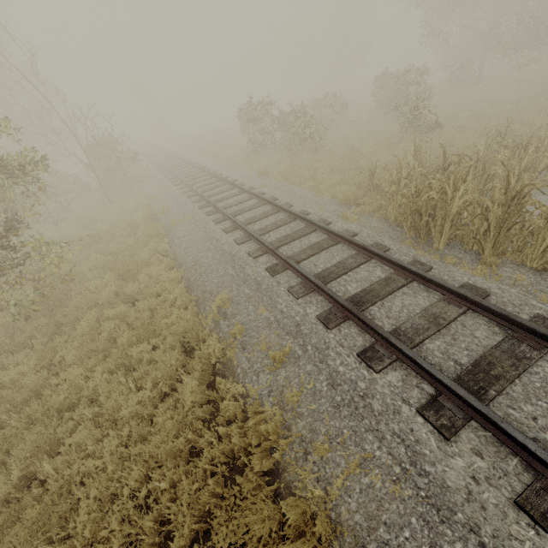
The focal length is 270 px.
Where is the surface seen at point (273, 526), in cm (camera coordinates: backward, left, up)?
(-312, 0, -287)

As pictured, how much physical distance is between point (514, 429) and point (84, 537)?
17.0ft

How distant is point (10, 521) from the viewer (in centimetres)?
358

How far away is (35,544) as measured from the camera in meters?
3.27

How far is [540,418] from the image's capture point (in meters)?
3.02

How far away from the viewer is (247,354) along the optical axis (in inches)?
189

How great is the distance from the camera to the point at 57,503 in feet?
11.5

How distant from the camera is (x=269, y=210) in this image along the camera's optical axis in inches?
367

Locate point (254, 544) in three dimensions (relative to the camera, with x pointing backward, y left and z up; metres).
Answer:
(-2.90, 0.20, -2.86)

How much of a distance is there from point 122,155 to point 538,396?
68.9ft

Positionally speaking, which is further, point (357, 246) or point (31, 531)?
point (357, 246)

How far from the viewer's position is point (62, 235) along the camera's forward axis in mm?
12781

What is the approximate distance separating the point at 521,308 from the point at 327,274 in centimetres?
314

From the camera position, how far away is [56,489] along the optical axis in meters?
3.93

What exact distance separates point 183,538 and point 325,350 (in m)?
2.89

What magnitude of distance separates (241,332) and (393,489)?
127 inches

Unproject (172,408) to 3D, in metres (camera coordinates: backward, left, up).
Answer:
(-4.47, 1.66, -2.19)

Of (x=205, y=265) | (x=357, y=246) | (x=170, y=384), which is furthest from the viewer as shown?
(x=205, y=265)

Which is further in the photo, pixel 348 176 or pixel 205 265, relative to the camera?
pixel 348 176

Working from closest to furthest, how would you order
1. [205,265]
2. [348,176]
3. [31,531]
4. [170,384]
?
[31,531], [170,384], [205,265], [348,176]

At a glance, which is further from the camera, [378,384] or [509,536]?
[378,384]
